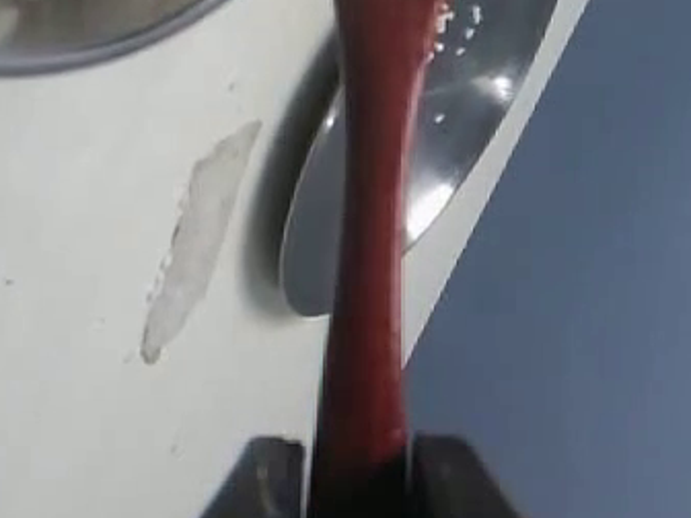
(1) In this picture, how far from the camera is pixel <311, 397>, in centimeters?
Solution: About 54 centimeters.
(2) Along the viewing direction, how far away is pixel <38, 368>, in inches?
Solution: About 11 inches.
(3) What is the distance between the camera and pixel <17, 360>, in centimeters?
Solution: About 28 centimeters.
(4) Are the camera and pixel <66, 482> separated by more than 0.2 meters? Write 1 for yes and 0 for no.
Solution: 1
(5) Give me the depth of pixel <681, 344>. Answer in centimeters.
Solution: About 81 centimeters.
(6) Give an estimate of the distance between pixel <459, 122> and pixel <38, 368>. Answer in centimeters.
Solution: About 24 centimeters.
